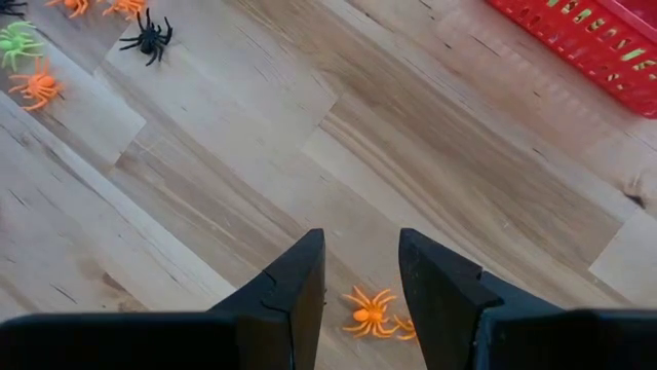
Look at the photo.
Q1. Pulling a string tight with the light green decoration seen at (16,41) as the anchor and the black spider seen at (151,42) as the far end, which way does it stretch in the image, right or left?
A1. Right

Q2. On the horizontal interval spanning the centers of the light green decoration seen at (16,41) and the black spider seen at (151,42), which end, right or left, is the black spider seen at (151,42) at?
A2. Right

